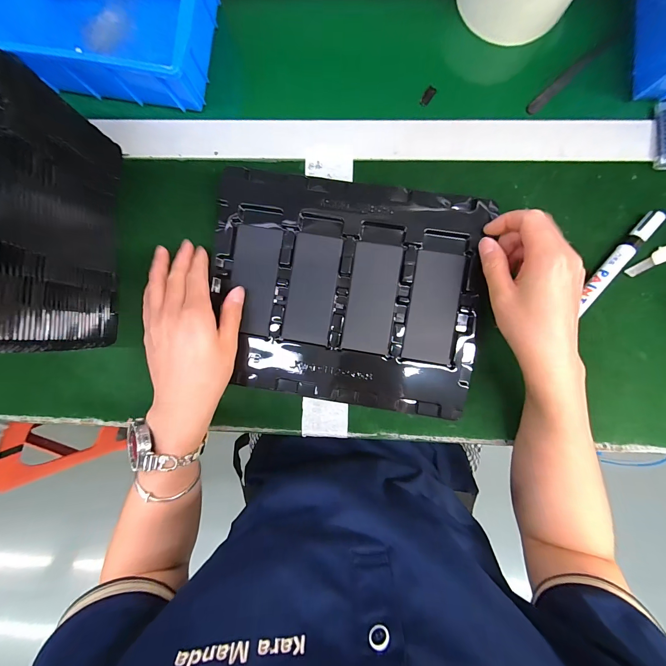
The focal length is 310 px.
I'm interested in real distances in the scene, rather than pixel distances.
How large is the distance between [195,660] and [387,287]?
0.301 metres

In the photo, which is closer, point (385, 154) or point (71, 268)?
point (71, 268)

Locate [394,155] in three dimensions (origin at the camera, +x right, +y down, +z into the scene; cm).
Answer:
(6.5, -18.8, 32.9)

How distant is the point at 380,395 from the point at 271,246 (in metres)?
0.188

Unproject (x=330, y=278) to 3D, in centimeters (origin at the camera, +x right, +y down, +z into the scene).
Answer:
(-0.3, -5.6, 31.6)

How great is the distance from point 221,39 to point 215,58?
0.019 m

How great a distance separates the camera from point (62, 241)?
274 millimetres

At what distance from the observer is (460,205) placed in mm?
306

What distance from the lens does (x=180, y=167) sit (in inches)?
13.43

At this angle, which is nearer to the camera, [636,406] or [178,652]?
[178,652]

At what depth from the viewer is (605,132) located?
30.9cm

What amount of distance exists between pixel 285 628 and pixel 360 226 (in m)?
0.315

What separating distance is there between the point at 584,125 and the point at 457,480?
0.406m

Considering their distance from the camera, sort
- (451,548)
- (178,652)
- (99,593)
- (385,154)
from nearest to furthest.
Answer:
1. (178,652)
2. (451,548)
3. (99,593)
4. (385,154)

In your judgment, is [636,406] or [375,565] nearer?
[375,565]

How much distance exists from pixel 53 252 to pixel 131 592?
0.958ft

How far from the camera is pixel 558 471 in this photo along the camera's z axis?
11.13 inches

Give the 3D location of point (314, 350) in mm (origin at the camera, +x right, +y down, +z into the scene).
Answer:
(-19, 18, 318)

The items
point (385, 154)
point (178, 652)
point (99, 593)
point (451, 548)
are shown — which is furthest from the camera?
point (385, 154)

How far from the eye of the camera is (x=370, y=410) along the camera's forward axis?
34.1 cm

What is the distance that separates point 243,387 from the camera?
0.334 metres

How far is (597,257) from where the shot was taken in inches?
12.45

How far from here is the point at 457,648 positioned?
6.84 inches
